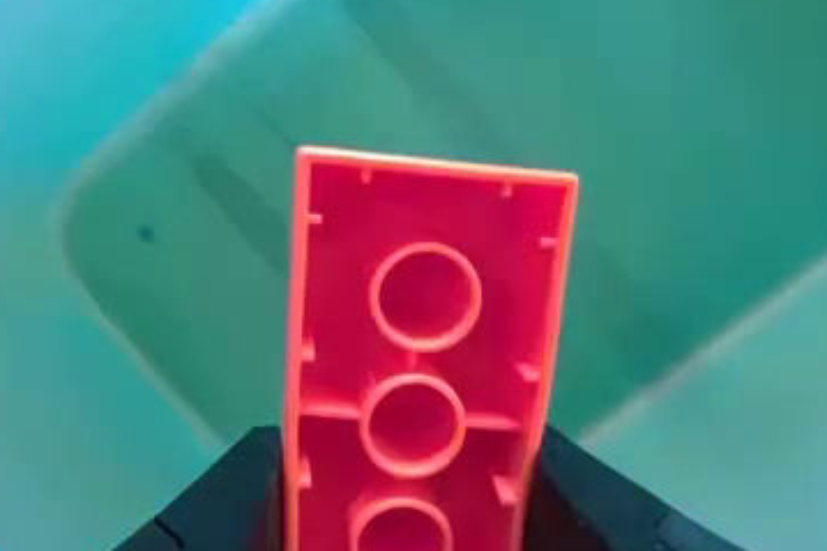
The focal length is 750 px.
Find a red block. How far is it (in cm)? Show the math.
Pixel: (427, 236)
Endpoints: (287, 401), (542, 427)
Span in pixels = √((542 - 287)² + (427 - 401)²) = 256 px
Actual span ≈ 2.9 cm
Depth = focal length · actual span / span in pixels = 750 · 2.9 / 256 = 8.5 cm
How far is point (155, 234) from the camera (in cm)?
15.2
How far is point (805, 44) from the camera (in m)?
0.14
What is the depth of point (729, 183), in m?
0.14
